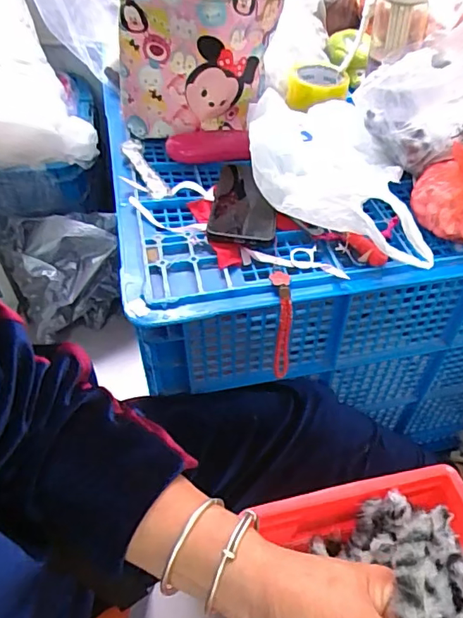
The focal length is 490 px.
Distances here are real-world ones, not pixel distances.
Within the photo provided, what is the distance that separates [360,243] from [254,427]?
25.4 centimetres

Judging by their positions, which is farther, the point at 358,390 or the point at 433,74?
the point at 358,390

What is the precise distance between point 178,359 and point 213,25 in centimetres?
41.1

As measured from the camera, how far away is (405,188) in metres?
0.67

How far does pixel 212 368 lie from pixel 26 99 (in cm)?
62.1

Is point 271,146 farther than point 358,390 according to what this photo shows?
No

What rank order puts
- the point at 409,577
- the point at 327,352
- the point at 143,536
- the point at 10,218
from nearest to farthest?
the point at 409,577 → the point at 143,536 → the point at 327,352 → the point at 10,218

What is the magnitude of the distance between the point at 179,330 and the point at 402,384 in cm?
38.3

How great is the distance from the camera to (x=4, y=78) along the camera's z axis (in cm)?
88.7

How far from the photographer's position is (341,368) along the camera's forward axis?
654mm

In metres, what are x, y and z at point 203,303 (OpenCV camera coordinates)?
(-0.026, -0.005, 0.520)

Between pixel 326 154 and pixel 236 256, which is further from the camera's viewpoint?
pixel 326 154

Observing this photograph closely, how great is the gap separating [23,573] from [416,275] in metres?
0.46

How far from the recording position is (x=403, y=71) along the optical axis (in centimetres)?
55.4

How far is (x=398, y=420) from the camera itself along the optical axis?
80.1 centimetres

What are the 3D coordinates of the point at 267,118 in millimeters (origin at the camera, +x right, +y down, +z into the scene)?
(46, -228, 595)

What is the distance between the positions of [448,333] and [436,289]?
99 mm

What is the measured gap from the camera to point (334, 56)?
34.74 inches

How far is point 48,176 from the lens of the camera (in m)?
1.01

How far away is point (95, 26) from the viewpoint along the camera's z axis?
92.0cm

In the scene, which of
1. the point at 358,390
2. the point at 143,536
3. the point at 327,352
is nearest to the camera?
the point at 143,536

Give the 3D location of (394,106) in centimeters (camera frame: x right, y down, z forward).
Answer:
(20.2, -24.9, 59.4)

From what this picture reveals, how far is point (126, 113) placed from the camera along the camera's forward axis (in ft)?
2.42
